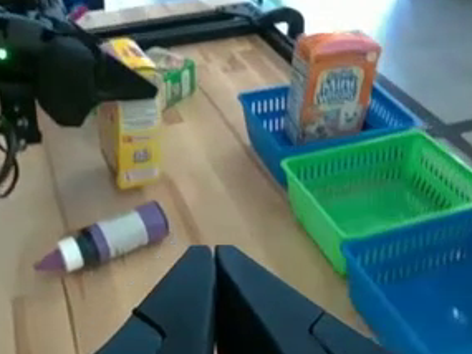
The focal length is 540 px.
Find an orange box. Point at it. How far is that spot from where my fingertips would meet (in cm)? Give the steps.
Where the fingertips would meet: at (224, 276), depth ≈ 10.9 cm
Orange box: at (337, 55), depth ≈ 51.5 cm
Forward = object depth − fingertip depth = 51.5 − 10.9 = 40.6 cm
Right of the fingertips ≈ 14.7 cm
Down from the fingertips ≈ -14.2 cm
Straight-line distance = √(forward² + right² + down²) = √(40.6² + 14.7² + (-14.2)²) = 45.5 cm
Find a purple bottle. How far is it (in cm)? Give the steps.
Position in the image: (134, 229)
Edge pixels: (35, 268), (166, 216)
Size in the image = √((166 − 35)² + (268 − 216)²) = 141 px
True size ≈ 11.9 cm
Depth = focal length × true size ÷ size in the image = 540 × 11.9 ÷ 141 = 45.6 cm
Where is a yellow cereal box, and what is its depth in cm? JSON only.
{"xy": [128, 118], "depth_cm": 48.9}
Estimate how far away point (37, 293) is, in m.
0.450
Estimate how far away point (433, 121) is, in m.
2.127
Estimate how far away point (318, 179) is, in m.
0.509
